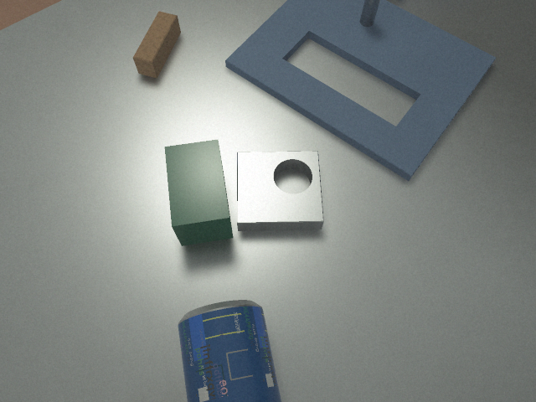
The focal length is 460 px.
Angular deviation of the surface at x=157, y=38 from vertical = 89 deg
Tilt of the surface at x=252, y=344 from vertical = 52 deg
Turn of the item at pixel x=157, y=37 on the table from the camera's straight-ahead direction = 16 deg
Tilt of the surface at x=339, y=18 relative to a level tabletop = 0 deg
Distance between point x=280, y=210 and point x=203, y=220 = 59 millimetres
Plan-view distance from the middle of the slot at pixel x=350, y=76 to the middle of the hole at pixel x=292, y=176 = 112 millimetres
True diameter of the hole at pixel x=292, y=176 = 29 millimetres
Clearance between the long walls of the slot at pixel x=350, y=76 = 40 millimetres
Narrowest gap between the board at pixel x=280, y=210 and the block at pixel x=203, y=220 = 4 millimetres
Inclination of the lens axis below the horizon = 66 deg
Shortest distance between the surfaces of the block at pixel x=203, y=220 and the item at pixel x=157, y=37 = 94 millimetres
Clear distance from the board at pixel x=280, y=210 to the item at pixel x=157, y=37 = 109 millimetres
